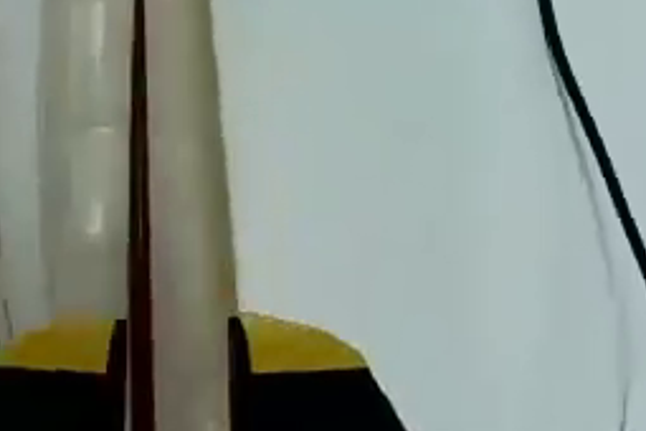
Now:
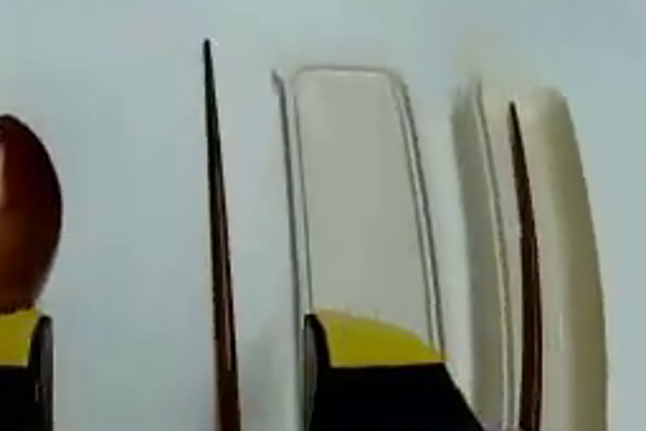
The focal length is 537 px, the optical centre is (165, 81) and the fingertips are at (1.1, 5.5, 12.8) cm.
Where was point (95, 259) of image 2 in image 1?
out of view
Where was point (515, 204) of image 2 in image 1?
[125, 91]
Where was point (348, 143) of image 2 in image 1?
out of view
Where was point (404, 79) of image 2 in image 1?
out of view
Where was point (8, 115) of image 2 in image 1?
out of view
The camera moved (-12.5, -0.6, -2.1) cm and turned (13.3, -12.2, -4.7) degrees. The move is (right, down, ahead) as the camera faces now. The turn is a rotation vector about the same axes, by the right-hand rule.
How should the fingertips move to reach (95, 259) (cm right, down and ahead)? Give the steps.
Match in image 1: out of view, so can't triangulate
Depth by eye ≈ 17.8 cm
Right of the camera ≈ -2.4 cm
Down from the camera ≈ 6.2 cm
Offset = (right, down, depth) − fingertips = (-2.4, 6.2, 17.8) − (1.1, 5.5, 12.8) = (-3.5, 0.7, 5.0) cm
Is that point where the fingertips would close? no
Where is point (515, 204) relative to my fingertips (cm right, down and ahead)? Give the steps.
Match in image 1: (125, 91)
Lens distortion: too large to triangulate
Depth by eye ≈ 18.6 cm
Right of the camera ≈ 14.7 cm
Down from the camera ≈ 5.2 cm
Offset = (right, down, depth) − fingertips = (14.7, 5.2, 18.6) − (1.1, 5.5, 12.8) = (13.6, -0.3, 5.8) cm
Is that point where the fingertips would close? no
